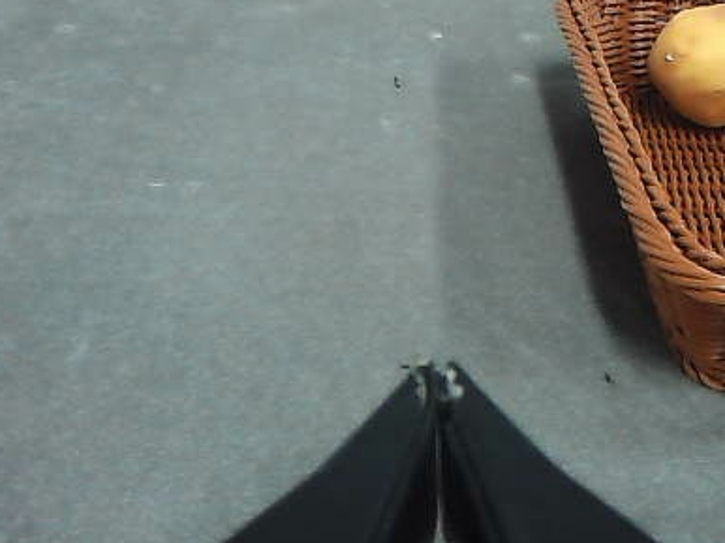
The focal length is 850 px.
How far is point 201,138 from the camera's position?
17.06 inches

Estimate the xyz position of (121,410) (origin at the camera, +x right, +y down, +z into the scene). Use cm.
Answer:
(-7.7, 4.4, 28.6)

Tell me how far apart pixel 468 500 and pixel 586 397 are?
20.7cm

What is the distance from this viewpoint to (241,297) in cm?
33.3

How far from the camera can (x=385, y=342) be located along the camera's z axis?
31.3 centimetres

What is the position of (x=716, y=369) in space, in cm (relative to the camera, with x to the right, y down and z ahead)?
(12.0, 3.3, 28.5)

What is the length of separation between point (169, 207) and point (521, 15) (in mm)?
329

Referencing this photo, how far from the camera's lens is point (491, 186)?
15.82 inches

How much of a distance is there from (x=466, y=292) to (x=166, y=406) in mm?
121

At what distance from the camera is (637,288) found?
0.341m

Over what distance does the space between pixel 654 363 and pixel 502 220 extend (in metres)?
0.102

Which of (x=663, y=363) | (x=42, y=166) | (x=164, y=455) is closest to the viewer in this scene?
(x=164, y=455)

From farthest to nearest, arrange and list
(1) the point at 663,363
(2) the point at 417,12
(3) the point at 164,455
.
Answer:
(2) the point at 417,12, (1) the point at 663,363, (3) the point at 164,455

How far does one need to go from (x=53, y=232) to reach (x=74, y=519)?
14.8 cm

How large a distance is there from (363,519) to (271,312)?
242 mm

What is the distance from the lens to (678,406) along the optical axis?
28.9cm

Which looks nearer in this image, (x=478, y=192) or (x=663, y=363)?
(x=663, y=363)

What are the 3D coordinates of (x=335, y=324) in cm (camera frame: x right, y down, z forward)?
(-1.0, 1.9, 32.1)

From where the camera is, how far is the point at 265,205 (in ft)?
1.263

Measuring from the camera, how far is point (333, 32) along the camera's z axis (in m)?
0.554

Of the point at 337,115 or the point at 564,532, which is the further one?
the point at 337,115

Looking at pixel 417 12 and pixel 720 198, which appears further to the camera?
pixel 417 12

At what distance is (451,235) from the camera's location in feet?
1.211
